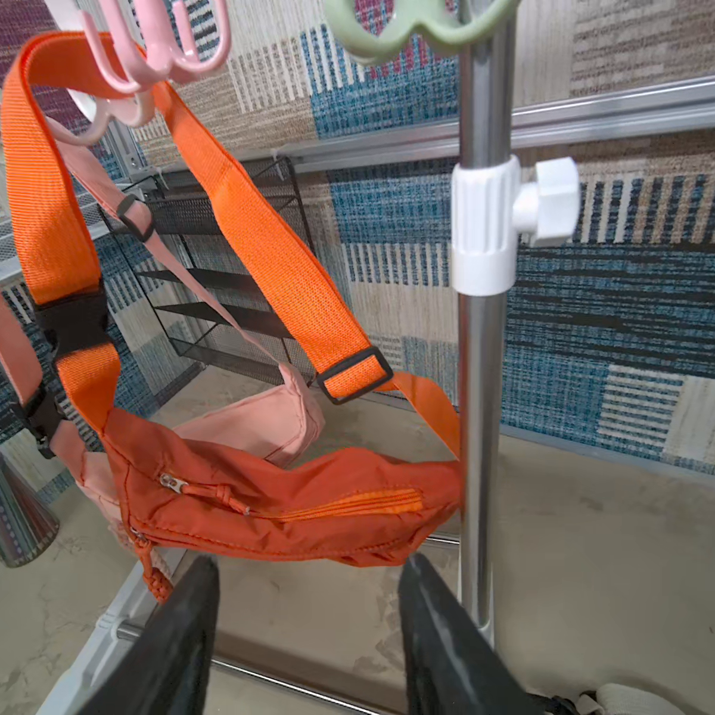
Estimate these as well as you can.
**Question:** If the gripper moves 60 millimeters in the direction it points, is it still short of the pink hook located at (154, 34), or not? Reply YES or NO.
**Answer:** YES.

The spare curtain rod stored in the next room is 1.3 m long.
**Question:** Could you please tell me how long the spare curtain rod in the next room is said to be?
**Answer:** The spare curtain rod is said to be 1.3 m long.

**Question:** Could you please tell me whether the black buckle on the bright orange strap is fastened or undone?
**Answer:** The black buckle on the orange strap is fastened.

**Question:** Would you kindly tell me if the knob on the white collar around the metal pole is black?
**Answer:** No, it's white.

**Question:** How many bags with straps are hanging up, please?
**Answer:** Two bags

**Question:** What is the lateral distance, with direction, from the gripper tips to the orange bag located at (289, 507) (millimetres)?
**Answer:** 18 millimeters to the left.

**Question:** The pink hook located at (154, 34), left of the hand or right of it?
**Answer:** Left.

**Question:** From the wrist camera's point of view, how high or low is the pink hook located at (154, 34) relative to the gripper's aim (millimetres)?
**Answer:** 126 millimeters up.

